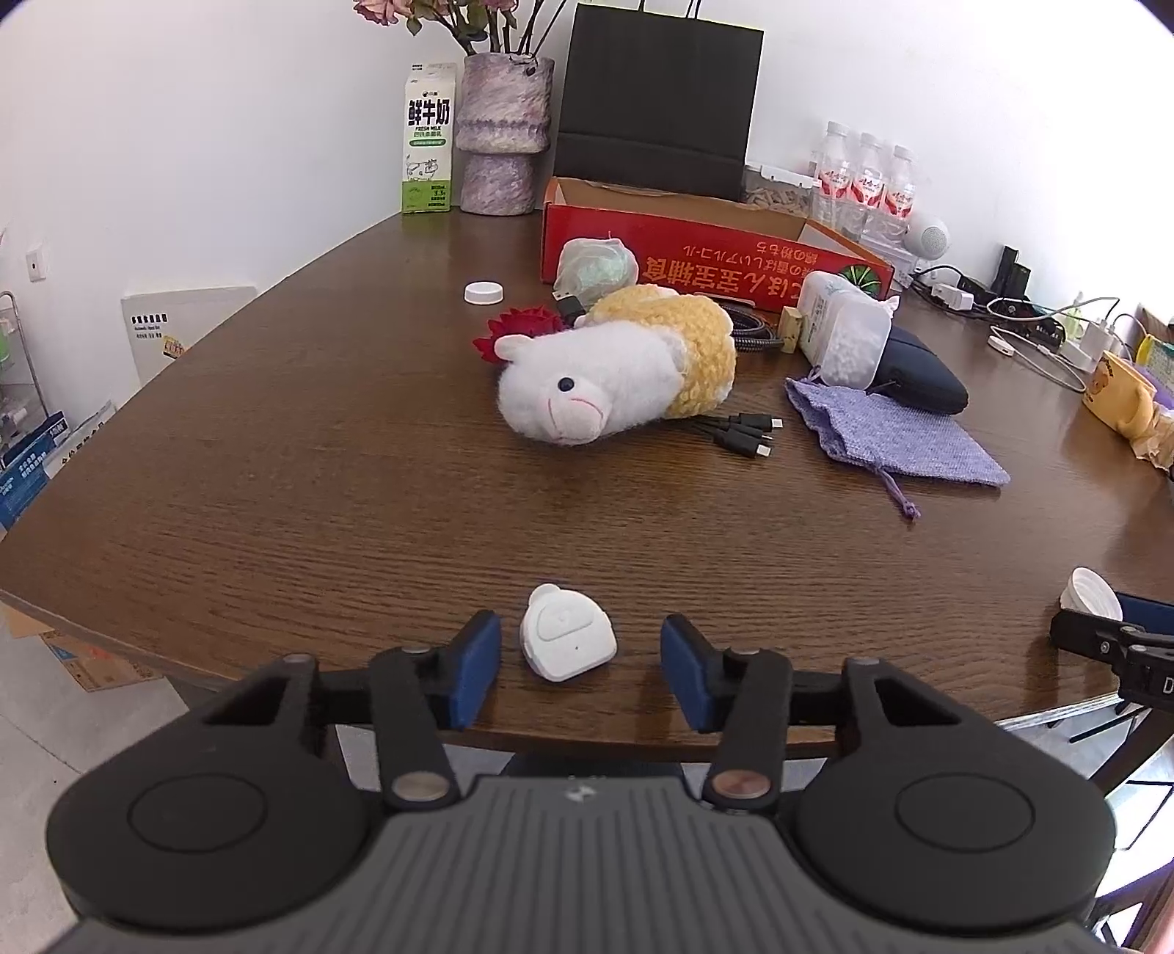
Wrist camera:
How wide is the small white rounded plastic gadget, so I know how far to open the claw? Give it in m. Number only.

0.028

